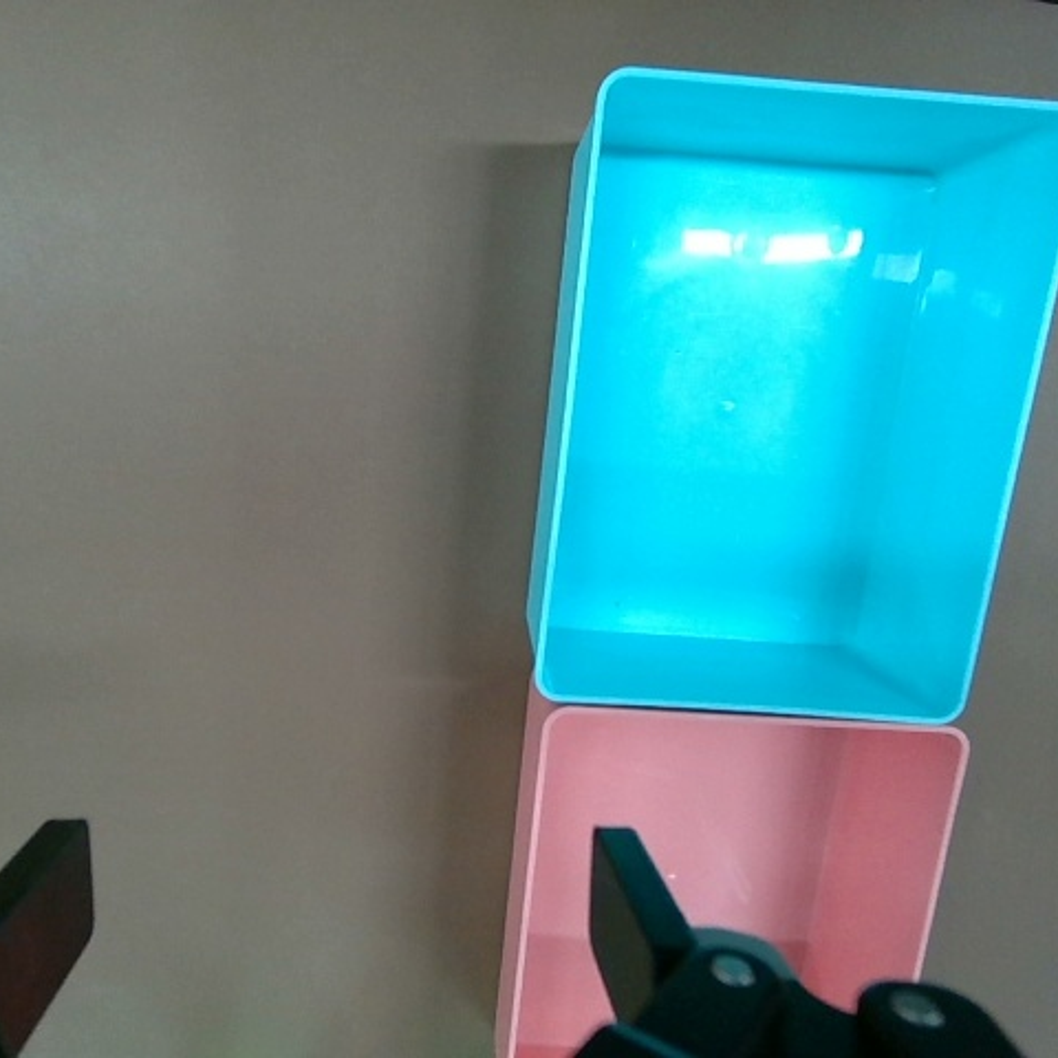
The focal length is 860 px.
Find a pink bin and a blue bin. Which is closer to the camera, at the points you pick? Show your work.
Pink bin: at (792, 832), depth ≈ 58.6 cm
Blue bin: at (812, 274), depth ≈ 51.4 cm
Comparison: 51.4 < 58.6
Closer to the camera: blue bin
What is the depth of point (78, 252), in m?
0.510
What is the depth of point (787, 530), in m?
0.547
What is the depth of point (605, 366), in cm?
52.4
